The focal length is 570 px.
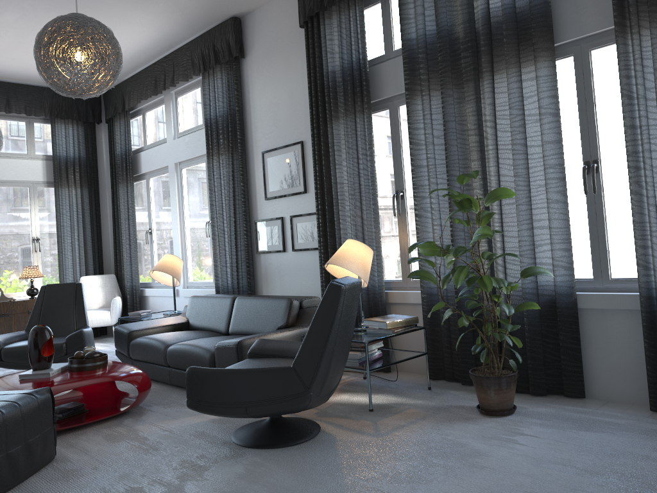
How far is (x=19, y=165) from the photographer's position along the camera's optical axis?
7.18m

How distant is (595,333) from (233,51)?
412 cm

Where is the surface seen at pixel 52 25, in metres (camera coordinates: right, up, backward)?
(-1.63, 1.17, -3.35)

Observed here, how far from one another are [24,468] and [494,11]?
3.62m

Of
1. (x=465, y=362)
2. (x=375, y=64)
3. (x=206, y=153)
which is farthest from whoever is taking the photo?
(x=206, y=153)

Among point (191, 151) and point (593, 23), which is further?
point (191, 151)

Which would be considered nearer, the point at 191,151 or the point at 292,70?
the point at 292,70

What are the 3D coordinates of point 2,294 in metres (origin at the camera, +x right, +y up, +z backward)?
(-3.76, -0.82, -6.57)

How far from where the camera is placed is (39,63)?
133 inches

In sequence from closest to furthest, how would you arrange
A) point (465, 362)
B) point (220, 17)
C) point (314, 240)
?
point (465, 362)
point (314, 240)
point (220, 17)

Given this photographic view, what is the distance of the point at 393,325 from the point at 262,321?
3.87ft

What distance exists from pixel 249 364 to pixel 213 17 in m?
3.80

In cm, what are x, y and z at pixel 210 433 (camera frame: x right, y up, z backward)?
(-65, -115, -311)

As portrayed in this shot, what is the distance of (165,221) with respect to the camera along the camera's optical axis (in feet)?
22.9

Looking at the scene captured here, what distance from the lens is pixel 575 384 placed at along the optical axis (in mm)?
3292

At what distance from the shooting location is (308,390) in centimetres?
270

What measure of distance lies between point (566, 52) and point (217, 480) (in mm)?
2995

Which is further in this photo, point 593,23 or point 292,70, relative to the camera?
point 292,70

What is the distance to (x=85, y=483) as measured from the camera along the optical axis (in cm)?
257

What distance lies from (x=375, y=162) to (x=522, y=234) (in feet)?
4.77

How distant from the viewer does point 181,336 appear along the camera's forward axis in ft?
14.8

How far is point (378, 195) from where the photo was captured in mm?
4504

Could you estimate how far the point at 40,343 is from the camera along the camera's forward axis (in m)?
3.57
